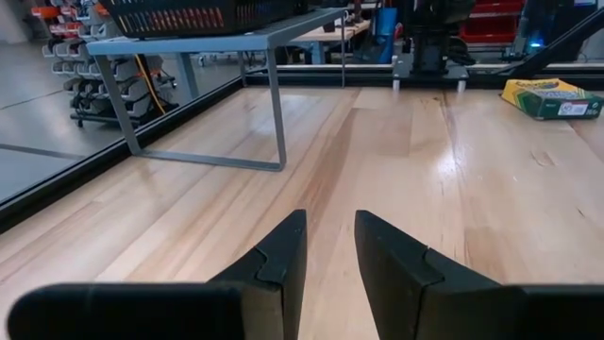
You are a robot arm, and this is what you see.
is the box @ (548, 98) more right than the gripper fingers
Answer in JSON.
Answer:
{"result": true}
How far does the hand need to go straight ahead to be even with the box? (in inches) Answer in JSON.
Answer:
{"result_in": 12}
